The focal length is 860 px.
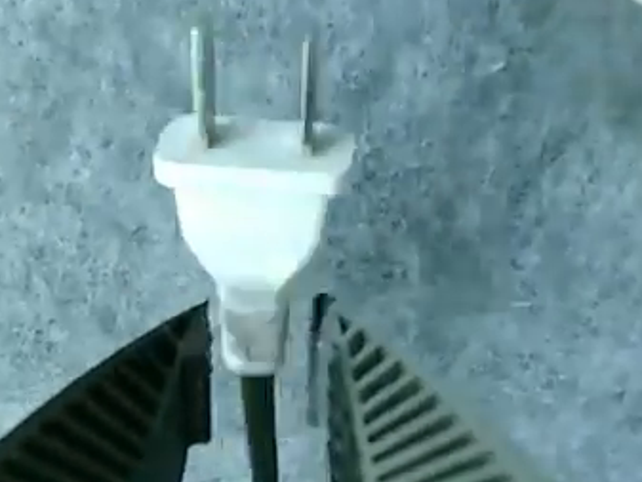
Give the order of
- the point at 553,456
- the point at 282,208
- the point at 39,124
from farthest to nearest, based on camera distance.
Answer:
the point at 553,456 > the point at 39,124 > the point at 282,208

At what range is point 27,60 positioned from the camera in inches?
5.79

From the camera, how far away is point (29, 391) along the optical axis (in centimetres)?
17.1

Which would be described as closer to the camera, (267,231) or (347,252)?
(267,231)

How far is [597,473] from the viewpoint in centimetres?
18.0

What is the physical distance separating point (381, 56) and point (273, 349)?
0.06 meters

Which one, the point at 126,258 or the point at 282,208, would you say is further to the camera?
the point at 126,258

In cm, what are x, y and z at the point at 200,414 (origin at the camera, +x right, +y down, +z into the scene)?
(-1.7, 2.5, 12.3)

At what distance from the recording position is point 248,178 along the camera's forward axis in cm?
11.1

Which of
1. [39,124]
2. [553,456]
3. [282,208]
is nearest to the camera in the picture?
[282,208]

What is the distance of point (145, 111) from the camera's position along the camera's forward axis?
15.1 cm

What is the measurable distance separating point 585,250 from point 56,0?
0.10 metres

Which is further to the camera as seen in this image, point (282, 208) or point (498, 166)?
point (498, 166)

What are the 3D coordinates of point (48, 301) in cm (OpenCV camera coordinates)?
(-5.2, 1.2, 16.3)

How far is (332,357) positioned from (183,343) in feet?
0.07

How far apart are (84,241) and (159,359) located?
49 mm

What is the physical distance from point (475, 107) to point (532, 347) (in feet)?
0.16

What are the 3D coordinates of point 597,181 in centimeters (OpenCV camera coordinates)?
(4.9, -1.1, 15.8)

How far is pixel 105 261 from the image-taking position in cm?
16.1

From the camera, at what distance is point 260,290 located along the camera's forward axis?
0.12m

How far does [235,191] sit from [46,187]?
2.34 inches

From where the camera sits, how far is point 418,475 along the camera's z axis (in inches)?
3.81

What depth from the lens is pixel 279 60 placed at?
0.484 ft
